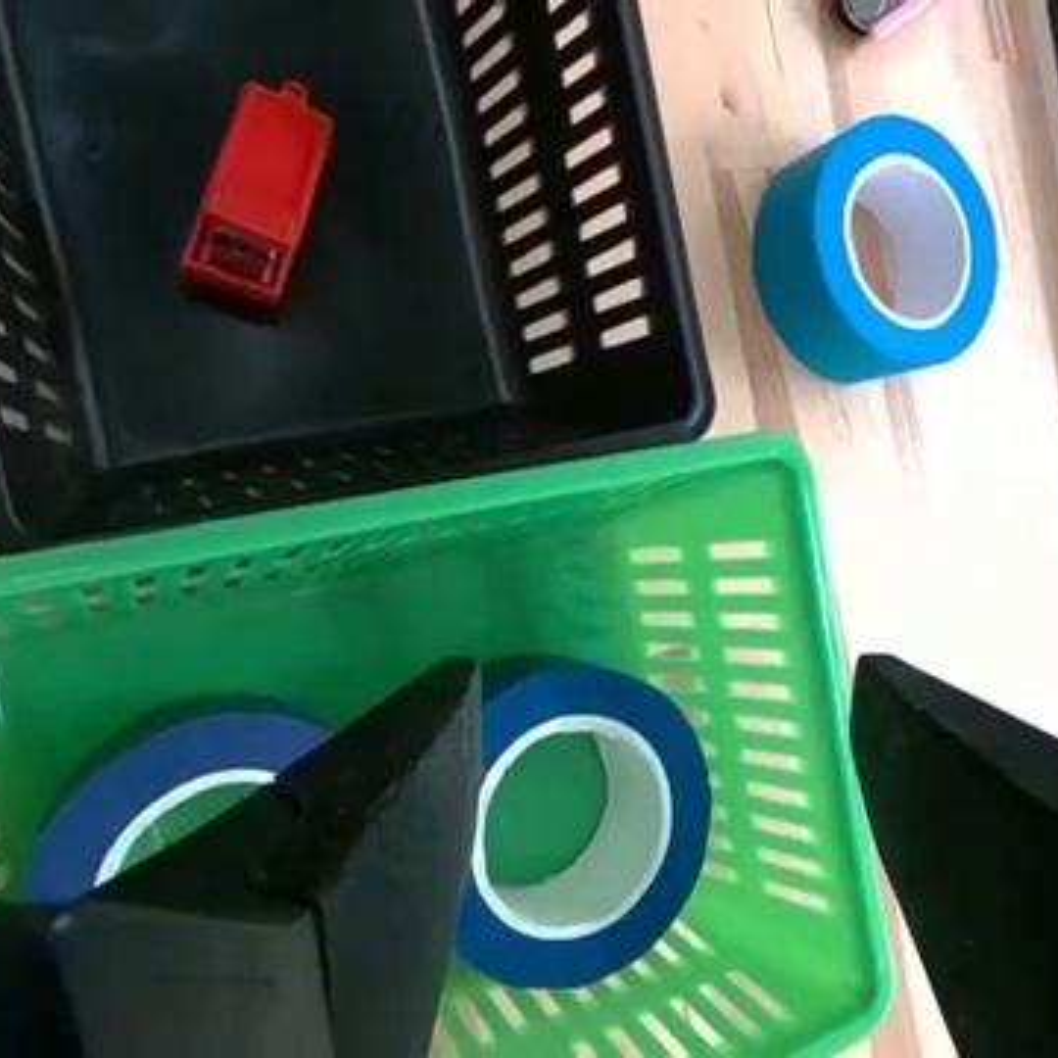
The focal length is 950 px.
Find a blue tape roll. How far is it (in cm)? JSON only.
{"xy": [889, 171], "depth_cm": 23.6}
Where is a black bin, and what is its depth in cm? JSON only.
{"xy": [477, 348], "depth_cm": 20.1}
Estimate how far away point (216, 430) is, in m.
0.18
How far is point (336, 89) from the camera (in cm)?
19.1
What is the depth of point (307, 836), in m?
0.07
